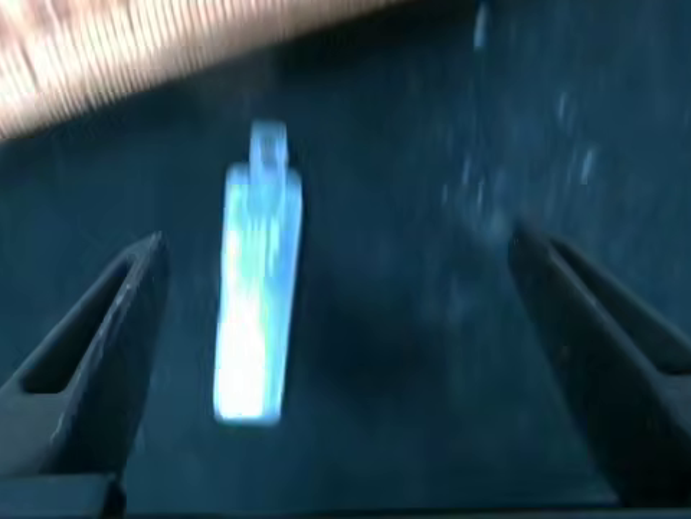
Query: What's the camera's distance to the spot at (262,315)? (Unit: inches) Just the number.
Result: 9.1
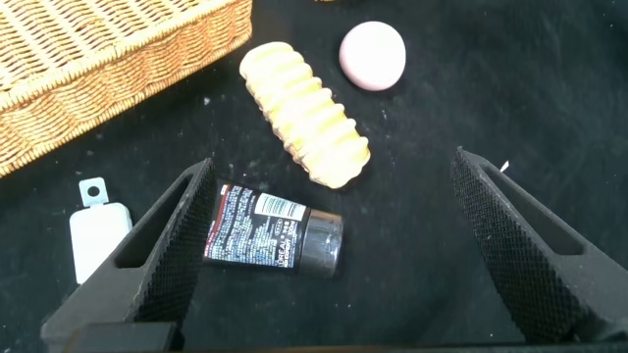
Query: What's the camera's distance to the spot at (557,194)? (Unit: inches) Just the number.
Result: 13.9
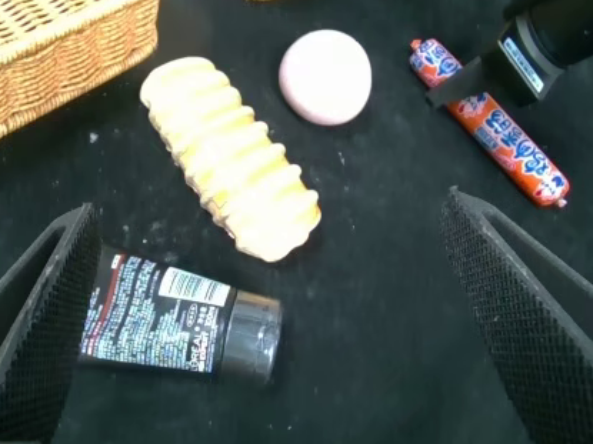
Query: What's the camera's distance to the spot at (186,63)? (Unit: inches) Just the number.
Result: 11.5
